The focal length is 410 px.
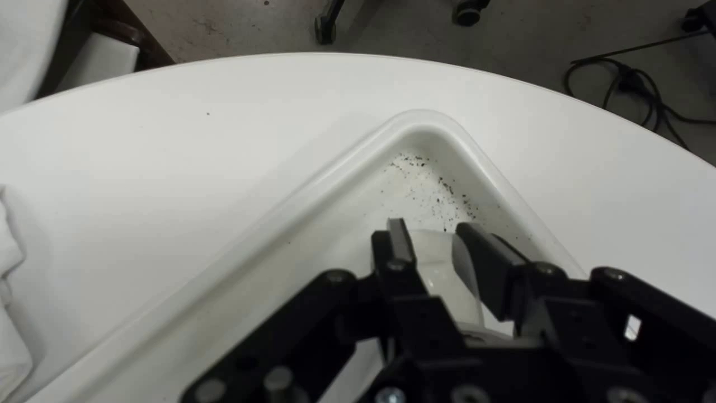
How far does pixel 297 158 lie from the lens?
0.255 metres

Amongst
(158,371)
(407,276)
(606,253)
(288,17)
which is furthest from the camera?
(288,17)

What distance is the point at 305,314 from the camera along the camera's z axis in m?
0.105

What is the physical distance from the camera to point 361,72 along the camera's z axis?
0.271 meters

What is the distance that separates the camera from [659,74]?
1.155 m

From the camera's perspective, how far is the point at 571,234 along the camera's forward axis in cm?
26.2

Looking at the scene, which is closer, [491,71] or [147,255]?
[147,255]

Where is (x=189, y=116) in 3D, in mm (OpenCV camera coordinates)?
(-103, -53, 253)

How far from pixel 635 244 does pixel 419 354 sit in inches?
9.65

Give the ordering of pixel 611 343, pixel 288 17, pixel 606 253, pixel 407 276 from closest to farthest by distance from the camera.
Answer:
pixel 611 343 → pixel 407 276 → pixel 606 253 → pixel 288 17

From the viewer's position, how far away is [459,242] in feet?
0.554

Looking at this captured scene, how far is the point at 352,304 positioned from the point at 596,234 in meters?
0.213

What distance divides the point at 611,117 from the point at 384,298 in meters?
0.252

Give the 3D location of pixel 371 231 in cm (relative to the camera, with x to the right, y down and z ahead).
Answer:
(0.8, 1.7, 24.2)

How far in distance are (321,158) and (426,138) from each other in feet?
0.216

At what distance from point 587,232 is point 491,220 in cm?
7.3

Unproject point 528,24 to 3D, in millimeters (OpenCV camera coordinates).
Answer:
(484, -502, 1165)

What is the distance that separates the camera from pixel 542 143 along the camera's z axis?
0.894ft

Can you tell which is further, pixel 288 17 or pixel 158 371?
pixel 288 17

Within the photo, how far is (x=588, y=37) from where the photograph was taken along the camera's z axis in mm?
1171

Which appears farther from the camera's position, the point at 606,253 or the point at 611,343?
the point at 606,253

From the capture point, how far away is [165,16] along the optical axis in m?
1.094

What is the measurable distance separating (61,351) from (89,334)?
1.6cm
